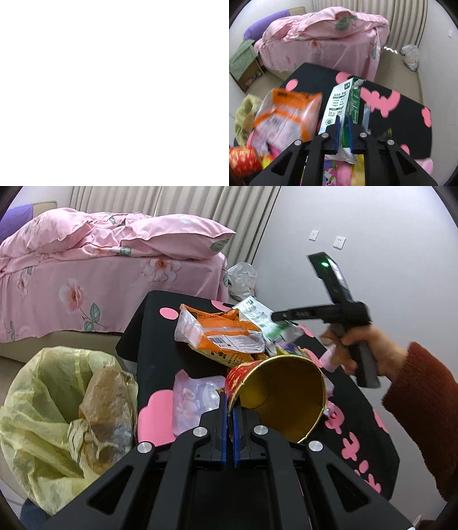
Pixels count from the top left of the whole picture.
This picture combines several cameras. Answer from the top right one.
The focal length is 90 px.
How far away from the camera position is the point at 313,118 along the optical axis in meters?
0.15

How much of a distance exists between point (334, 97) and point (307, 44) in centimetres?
30.2

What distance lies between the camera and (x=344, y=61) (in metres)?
0.30

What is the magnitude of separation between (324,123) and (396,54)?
199.3 cm

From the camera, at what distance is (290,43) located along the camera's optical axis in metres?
0.35

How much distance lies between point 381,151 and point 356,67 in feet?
1.02

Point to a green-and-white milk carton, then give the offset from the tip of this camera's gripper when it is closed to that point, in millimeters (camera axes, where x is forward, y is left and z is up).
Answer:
(343, 103), offset (17, 1, 25)

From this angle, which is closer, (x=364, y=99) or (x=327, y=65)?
(x=364, y=99)

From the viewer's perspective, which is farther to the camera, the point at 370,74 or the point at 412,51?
the point at 412,51

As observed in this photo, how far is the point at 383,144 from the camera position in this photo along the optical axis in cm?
6.8

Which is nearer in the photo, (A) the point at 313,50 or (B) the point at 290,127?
(B) the point at 290,127

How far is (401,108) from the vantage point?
0.723ft

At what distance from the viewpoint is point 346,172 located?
4.26 inches

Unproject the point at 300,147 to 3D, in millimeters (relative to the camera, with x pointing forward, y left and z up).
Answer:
(60, 36, -43)

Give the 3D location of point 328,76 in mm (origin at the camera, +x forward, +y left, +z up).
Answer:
(264, 47, 62)

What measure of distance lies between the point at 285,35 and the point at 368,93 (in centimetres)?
57.8

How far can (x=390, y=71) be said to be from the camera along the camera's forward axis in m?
1.11

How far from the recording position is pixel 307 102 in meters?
0.17
